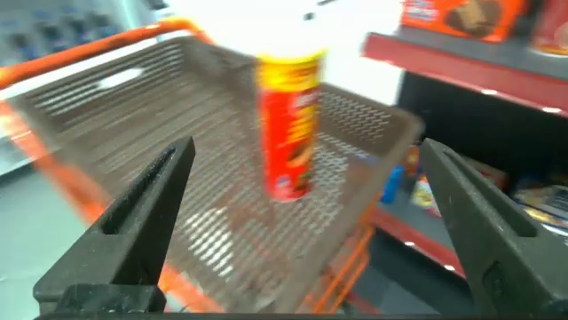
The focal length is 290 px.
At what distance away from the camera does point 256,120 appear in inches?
20.20

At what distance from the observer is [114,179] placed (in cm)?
42.3

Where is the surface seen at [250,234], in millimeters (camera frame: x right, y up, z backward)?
(-41, -88, -364)

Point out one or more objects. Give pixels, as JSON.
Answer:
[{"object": "chips can", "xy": [291, 124]}]

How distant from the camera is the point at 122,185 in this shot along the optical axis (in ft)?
1.36

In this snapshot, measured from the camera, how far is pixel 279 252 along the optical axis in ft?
1.14

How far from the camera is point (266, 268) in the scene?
1.104 ft

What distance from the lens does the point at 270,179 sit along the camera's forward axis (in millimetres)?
382

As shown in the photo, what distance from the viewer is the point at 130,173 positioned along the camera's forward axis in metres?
0.43

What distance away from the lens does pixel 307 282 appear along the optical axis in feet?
0.83
